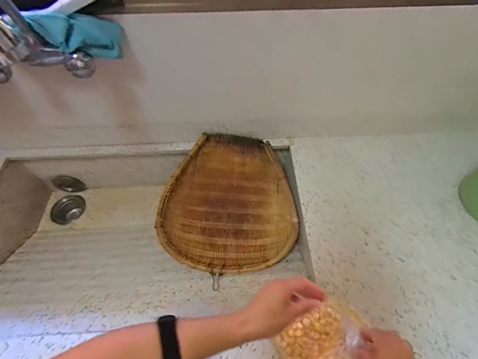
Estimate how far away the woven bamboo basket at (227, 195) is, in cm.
70.9
